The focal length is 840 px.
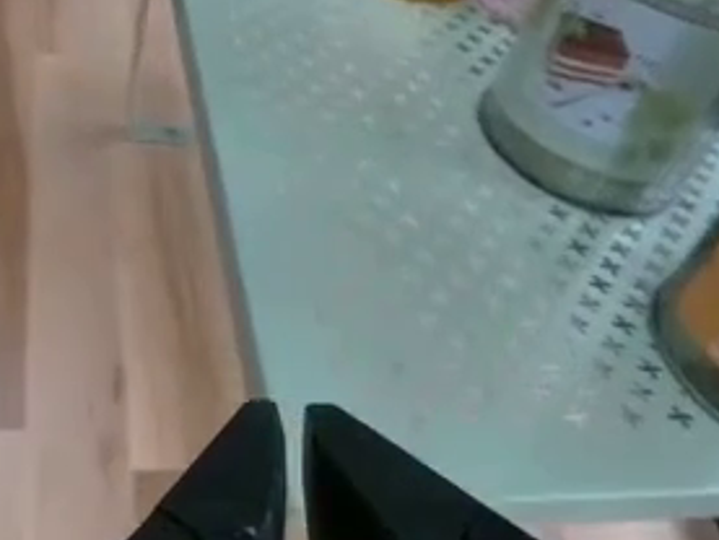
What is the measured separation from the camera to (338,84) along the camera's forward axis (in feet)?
0.989

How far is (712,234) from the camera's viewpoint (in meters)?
0.246

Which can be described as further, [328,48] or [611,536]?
[611,536]

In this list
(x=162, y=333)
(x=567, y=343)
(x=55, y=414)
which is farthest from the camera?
(x=162, y=333)

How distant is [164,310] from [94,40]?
0.757 feet

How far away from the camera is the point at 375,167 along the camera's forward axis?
0.273 metres

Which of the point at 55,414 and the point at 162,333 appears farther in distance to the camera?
the point at 162,333

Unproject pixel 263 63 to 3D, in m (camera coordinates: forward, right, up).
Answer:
(0.295, -0.035, 0.072)

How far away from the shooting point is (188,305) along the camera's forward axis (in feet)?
1.332

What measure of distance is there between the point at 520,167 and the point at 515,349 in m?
0.084

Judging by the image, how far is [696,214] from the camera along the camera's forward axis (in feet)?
1.031

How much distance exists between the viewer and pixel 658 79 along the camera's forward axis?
0.860 feet

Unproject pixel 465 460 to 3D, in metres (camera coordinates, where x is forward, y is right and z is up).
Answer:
(0.202, 0.024, -0.045)

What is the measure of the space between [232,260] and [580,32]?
0.416ft

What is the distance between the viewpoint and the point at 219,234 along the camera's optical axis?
239mm

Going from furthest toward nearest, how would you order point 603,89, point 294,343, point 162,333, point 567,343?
point 162,333, point 603,89, point 567,343, point 294,343

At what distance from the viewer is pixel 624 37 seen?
0.258 metres

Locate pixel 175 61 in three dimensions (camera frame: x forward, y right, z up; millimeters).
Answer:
(545, -123, 138)

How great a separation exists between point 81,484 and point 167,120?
0.822 ft

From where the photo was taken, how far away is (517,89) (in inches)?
11.48

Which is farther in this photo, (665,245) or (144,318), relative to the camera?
(144,318)

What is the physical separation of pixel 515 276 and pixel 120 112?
31.4cm

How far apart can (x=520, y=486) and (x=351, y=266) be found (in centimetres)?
7.3
